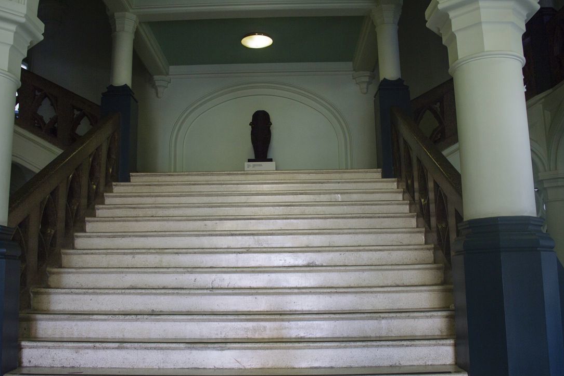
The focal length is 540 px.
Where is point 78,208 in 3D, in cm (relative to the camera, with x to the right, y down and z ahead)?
(-197, 20, 515)

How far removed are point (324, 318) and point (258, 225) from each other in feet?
5.14

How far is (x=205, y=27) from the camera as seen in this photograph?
25.9ft

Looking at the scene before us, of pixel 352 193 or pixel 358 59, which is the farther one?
pixel 358 59

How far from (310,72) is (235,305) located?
6533 mm

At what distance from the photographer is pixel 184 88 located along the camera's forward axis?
9732mm

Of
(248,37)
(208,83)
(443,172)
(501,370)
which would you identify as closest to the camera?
(501,370)

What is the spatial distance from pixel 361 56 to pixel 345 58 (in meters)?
0.71

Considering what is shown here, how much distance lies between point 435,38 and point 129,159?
6078 millimetres

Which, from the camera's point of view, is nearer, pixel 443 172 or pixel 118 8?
pixel 443 172

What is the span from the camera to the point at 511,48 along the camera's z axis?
3.29 metres

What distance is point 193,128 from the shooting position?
387 inches

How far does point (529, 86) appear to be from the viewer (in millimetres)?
7061

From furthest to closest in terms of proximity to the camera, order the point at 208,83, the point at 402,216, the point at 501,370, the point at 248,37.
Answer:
the point at 208,83 → the point at 248,37 → the point at 402,216 → the point at 501,370

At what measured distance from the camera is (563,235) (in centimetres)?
686

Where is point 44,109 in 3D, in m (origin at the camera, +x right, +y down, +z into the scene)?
(-4.50, -1.49, 10.08)

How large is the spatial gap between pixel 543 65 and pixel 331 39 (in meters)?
3.07

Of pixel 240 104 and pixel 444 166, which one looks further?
pixel 240 104

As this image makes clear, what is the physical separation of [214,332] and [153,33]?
5.64 meters

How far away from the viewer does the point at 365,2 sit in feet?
22.8

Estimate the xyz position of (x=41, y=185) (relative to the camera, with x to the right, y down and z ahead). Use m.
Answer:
(-1.94, -0.02, 4.29)

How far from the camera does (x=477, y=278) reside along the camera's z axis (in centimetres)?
315

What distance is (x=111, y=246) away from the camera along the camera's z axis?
4765 millimetres
